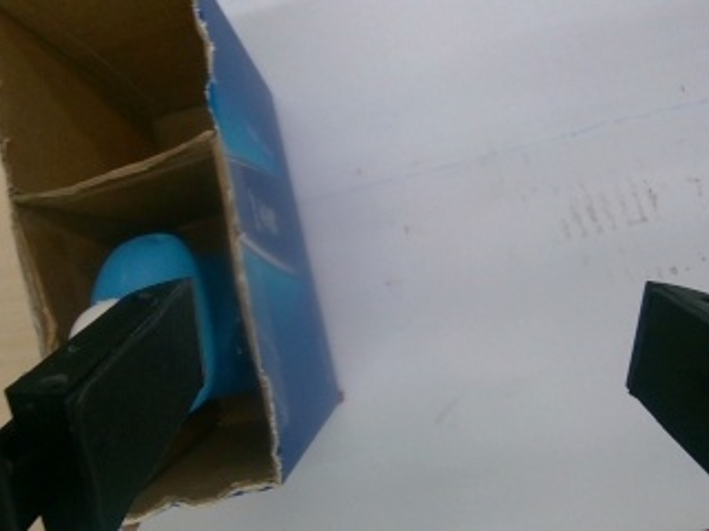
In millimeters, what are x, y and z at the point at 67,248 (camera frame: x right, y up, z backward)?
(-137, 8, -232)

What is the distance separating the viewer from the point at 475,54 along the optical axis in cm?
36.3

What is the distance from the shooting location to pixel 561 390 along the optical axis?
13.36 inches

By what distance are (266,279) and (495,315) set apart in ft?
0.617

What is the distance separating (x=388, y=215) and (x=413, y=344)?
0.097m

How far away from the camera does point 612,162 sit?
345 mm

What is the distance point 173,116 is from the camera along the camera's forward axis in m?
0.375

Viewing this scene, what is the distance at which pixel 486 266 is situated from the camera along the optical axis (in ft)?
1.144

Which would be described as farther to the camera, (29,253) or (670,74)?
(670,74)

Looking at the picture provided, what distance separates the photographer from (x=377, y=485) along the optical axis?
351 millimetres

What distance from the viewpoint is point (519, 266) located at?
0.346m

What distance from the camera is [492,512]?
0.341 m

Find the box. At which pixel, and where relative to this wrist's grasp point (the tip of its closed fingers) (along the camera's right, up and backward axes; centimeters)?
[271,255], offset (-5.4, 1.3, -13.3)

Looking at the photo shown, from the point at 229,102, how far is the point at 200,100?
6.31 inches

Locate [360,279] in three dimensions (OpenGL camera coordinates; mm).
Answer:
(4, -11, -358)

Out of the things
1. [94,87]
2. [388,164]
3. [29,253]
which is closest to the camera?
[29,253]

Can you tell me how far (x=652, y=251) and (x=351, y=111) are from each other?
244 mm
